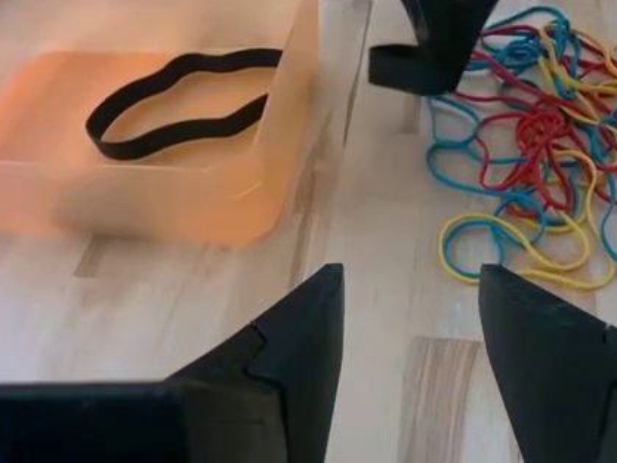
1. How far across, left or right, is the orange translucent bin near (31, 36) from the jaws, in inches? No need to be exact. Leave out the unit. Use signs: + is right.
-11
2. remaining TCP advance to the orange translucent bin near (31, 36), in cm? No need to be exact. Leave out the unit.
28
